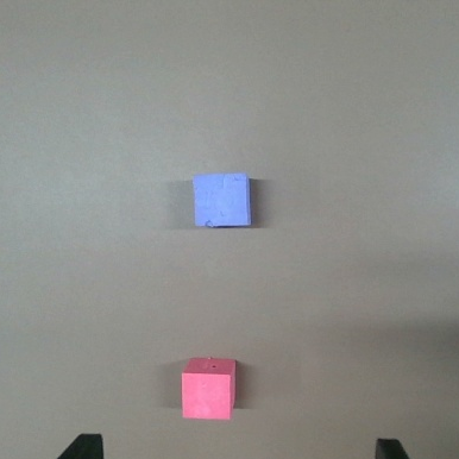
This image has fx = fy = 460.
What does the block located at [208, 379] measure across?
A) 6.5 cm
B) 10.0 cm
A) 6.5 cm
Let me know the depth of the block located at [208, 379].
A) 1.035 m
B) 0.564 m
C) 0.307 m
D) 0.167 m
B) 0.564 m
